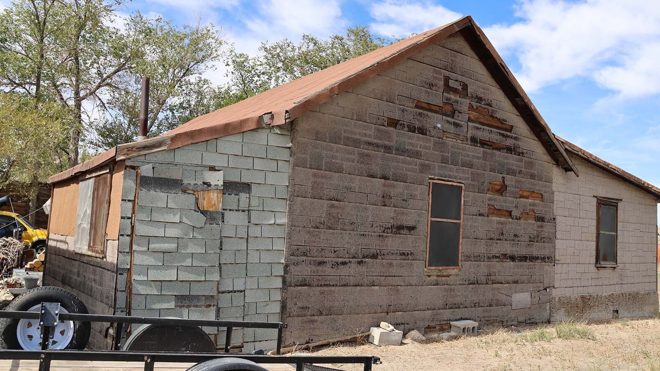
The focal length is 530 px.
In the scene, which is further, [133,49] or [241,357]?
[133,49]

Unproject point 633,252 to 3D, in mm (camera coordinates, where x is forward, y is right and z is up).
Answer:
(13906, 7917, -1758)

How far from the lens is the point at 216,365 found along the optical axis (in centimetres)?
314

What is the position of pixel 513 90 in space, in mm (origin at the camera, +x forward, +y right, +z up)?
(11133, 3825, 1989)

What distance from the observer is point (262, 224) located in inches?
303

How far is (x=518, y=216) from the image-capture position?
36.5ft

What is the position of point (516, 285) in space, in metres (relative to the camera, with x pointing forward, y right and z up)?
(11.06, 3.87, -2.08)

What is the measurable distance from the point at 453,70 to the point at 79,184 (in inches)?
280

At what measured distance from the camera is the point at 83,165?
27.2ft

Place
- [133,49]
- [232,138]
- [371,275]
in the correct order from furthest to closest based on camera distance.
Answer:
[133,49], [371,275], [232,138]

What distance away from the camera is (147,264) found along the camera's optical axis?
678 cm

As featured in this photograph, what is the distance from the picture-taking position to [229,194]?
7434 millimetres

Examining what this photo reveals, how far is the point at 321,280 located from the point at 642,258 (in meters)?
10.4

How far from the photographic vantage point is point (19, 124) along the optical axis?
18.9 metres

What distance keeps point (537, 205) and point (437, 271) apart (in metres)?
3.35

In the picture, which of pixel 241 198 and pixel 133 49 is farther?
pixel 133 49

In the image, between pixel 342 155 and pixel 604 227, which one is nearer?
pixel 342 155

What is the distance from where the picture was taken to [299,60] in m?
33.2

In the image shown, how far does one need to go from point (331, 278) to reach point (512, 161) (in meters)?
5.09

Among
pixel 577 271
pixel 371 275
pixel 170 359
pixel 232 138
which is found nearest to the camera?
pixel 170 359

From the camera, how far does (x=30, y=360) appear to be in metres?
3.51

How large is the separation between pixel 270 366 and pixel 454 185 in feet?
22.1

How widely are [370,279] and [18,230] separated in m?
13.1
